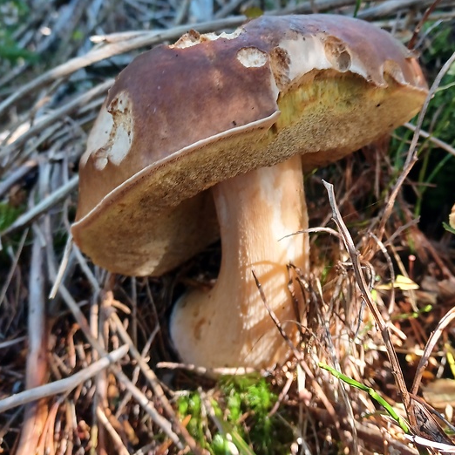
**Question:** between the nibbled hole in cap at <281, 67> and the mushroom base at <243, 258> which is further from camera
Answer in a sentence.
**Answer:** That's the mushroom base.

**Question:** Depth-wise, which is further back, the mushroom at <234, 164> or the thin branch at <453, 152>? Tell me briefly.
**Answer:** Farther: the thin branch

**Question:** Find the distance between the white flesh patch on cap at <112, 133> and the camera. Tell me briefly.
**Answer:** 22.0 cm, roughly.

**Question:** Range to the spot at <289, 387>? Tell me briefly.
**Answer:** Approximately 26.9 cm.

